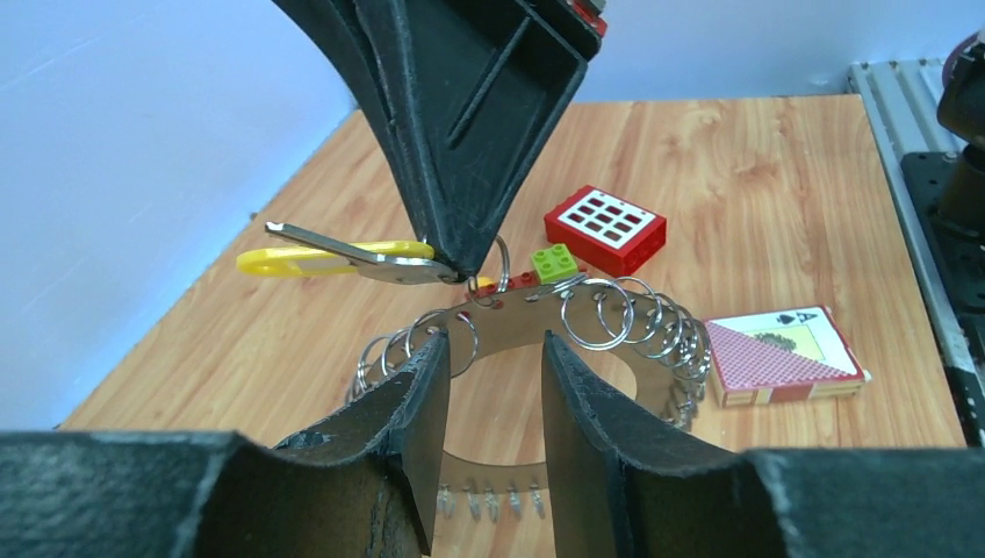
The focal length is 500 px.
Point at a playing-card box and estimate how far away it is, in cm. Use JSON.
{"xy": [784, 360], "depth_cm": 34.6}
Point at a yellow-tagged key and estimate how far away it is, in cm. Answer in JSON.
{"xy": [295, 260], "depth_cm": 12.1}
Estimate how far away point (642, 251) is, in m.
0.452
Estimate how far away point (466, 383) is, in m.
0.410
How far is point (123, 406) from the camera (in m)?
0.465
